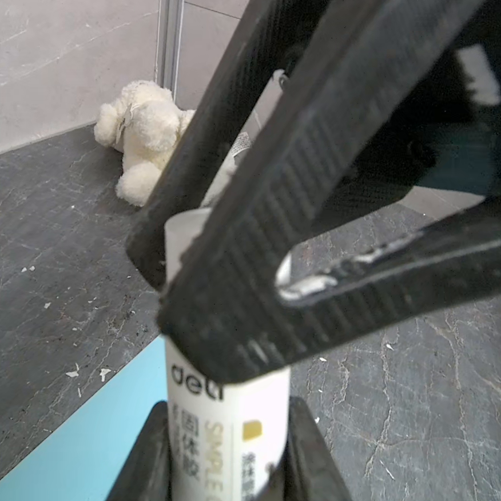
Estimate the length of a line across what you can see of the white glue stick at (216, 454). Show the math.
Actual size ≈ 2.1 cm
Edge pixels: (171, 454), (282, 454)
Size in the image = 282 - 171 = 111 px
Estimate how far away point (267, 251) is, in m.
0.050
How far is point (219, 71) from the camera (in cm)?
8.6
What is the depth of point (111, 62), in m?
0.703
